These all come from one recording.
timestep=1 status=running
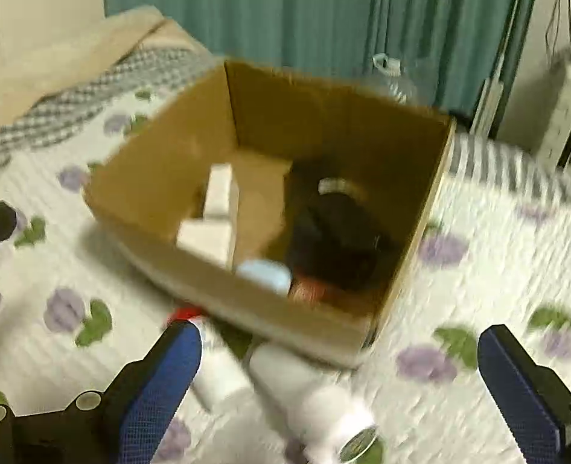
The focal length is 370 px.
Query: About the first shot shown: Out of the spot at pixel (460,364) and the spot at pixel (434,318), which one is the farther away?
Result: the spot at pixel (434,318)
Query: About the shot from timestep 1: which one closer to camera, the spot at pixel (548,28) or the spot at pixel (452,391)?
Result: the spot at pixel (452,391)
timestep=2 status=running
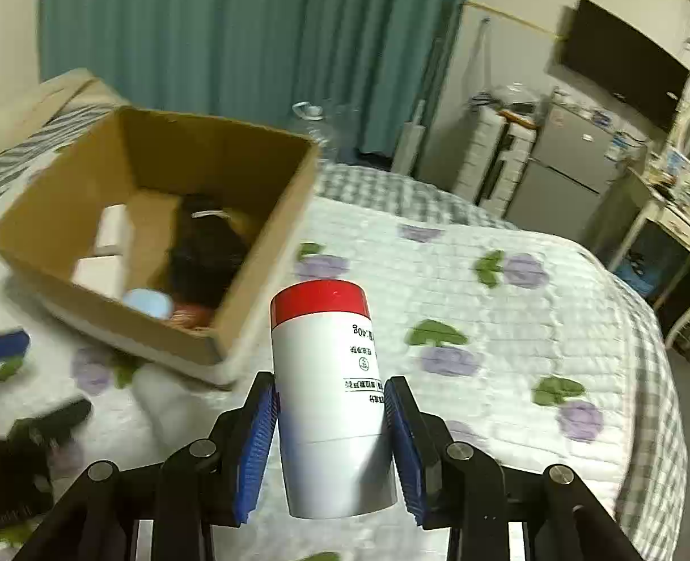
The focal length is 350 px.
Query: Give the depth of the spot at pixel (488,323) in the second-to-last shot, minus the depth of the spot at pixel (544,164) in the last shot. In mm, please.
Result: -1089 millimeters
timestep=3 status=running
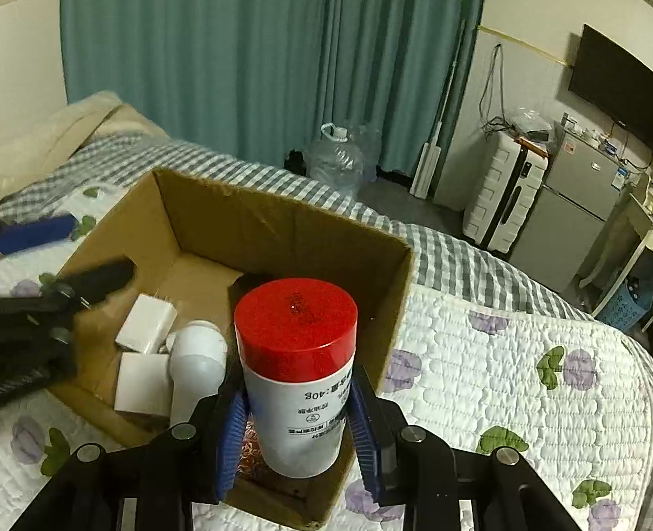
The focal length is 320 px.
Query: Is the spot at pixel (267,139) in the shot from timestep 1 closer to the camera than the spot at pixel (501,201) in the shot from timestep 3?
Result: yes
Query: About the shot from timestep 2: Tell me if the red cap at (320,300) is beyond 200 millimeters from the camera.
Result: no
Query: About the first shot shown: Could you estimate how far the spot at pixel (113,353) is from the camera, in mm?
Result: about 265 millimeters
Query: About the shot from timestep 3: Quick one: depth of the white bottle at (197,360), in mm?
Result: about 212 millimeters
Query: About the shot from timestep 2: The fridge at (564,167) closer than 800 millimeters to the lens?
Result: no
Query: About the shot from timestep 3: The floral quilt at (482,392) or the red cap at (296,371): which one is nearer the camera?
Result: the red cap
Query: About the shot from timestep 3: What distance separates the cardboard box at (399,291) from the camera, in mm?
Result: about 208 millimeters
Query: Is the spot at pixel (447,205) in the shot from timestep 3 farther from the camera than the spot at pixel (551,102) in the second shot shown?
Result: yes
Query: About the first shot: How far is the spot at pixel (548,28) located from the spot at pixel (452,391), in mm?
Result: about 1944 millimeters
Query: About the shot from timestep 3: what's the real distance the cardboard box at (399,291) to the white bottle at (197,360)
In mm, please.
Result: about 149 millimeters
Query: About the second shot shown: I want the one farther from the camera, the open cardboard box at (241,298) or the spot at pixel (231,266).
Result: the spot at pixel (231,266)
